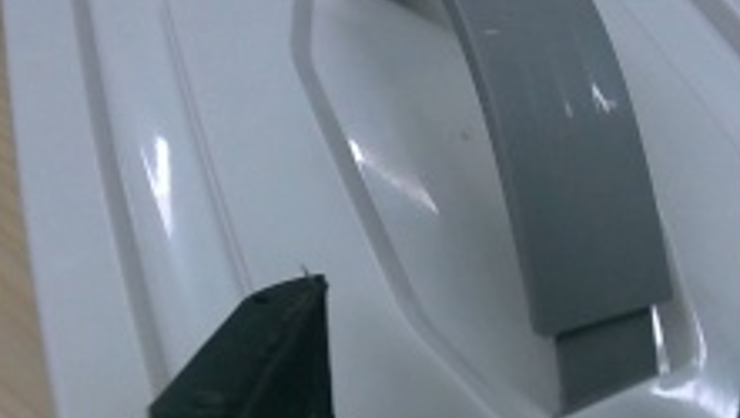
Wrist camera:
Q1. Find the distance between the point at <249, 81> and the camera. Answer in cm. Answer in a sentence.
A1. The camera depth at the point at <249, 81> is 27.6 cm.

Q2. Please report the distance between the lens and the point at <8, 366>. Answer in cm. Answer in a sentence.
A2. Seen from the camera, the point at <8, 366> lies at a depth of 28.9 cm.

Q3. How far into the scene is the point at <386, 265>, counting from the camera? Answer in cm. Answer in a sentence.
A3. The camera is separated from the point at <386, 265> by 23.0 cm.

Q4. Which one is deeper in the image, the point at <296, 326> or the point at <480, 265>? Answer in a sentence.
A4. Of the point at <480, 265> and the point at <296, 326>, the camera is farther from the point at <480, 265>.

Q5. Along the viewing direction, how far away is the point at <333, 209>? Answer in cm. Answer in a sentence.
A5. In camera coordinates, the point at <333, 209> has a depth of 24.4 cm.

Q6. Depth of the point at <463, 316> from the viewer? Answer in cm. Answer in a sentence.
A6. The distance between the lens and the point at <463, 316> is 21.8 cm.

